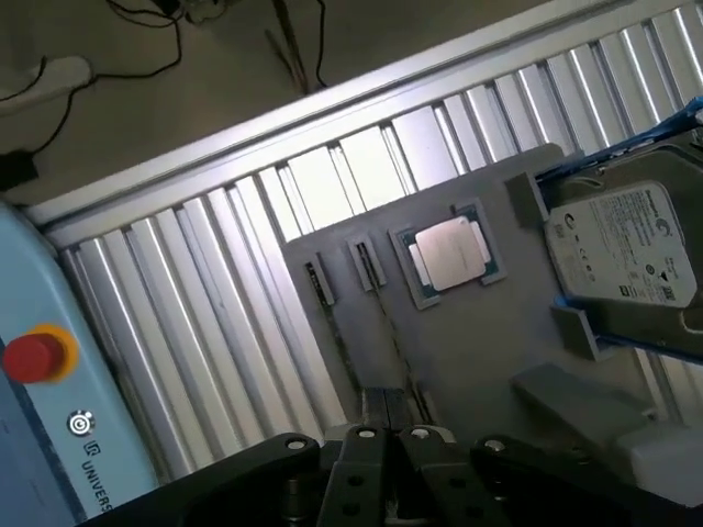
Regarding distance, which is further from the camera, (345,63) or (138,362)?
(345,63)

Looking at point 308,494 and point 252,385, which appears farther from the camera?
point 252,385

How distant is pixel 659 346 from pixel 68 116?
4.746 ft

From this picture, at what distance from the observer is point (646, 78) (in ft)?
1.008

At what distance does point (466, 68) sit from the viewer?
1.009 ft

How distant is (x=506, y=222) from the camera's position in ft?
0.982

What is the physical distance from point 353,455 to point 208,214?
0.822 feet

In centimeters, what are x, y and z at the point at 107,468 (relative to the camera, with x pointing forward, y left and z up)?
(27.5, 15.7, -12.9)

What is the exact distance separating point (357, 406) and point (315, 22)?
3.675 ft

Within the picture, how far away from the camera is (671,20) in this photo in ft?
1.003

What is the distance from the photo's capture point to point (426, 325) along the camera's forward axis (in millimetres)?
300

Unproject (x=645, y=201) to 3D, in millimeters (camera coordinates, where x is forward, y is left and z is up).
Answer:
(190, -131, 30)

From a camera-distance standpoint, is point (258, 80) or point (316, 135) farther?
point (258, 80)

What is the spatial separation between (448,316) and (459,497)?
0.749 ft

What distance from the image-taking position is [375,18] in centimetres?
112.6

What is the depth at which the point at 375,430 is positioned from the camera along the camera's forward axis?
0.112m

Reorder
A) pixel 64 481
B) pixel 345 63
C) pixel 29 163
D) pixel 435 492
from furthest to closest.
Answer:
pixel 29 163 > pixel 345 63 > pixel 64 481 > pixel 435 492

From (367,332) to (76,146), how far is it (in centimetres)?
125.3

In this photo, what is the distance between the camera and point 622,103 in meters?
0.308

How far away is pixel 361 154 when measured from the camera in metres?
0.307

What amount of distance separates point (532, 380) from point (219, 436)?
0.221 m

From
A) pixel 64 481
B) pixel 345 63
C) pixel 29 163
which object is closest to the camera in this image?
pixel 64 481

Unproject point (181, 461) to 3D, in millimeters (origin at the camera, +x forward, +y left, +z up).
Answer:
(310, 122, -140)
